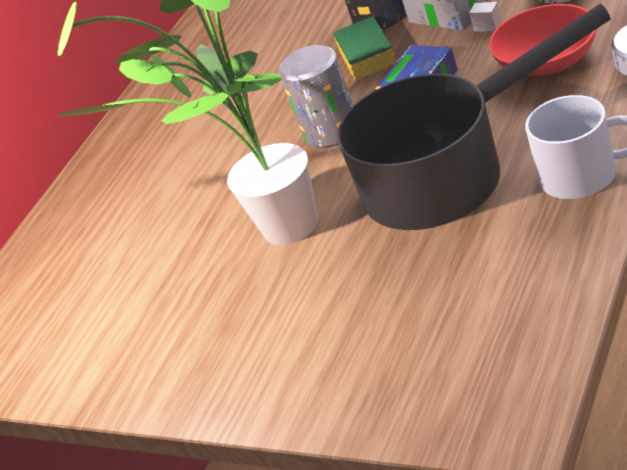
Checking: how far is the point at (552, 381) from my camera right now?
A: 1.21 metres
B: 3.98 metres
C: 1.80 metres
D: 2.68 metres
A
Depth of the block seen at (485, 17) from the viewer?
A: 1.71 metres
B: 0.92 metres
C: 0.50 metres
A
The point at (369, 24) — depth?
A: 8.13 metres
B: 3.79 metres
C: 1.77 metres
C
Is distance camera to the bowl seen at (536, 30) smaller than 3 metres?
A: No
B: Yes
B
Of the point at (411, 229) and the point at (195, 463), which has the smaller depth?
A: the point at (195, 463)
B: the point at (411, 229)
B
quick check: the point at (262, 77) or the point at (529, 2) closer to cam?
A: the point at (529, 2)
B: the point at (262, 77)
B
